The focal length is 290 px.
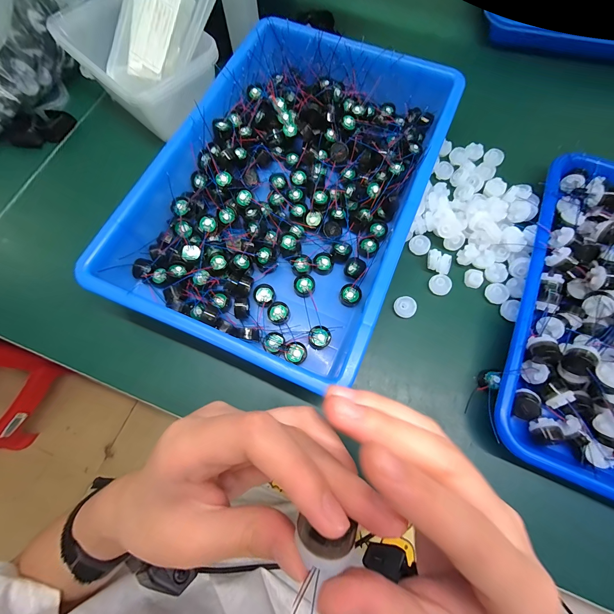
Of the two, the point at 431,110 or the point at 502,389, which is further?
the point at 431,110

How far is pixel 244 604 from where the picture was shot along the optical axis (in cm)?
27.8

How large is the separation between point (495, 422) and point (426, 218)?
7.93 inches

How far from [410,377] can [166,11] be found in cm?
45.3

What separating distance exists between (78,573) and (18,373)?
1205 millimetres

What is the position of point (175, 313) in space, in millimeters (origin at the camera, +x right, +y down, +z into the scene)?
(-117, 6, 258)

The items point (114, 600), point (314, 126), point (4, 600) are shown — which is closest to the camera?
point (4, 600)

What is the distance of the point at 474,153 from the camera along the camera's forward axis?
34.5 cm

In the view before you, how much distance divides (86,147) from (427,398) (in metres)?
0.51

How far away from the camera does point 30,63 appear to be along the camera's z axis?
342mm

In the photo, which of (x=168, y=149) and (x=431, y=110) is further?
(x=431, y=110)

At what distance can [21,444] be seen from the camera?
3.082 feet

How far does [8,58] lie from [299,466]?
52.8 centimetres

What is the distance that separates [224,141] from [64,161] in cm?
22.3

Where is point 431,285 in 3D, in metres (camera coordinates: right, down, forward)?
(0.127, -0.022, 0.297)

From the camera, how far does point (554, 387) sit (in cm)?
24.0

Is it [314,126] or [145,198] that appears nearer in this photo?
[145,198]

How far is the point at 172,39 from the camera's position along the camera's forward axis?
31.2 centimetres

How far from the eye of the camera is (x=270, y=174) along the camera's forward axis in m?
0.33

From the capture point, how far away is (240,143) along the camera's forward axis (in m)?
0.32

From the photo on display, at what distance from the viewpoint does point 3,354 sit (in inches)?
29.48

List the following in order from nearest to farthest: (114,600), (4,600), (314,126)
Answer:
(4,600), (114,600), (314,126)

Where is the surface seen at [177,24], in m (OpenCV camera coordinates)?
(-0.136, -0.298, 0.305)
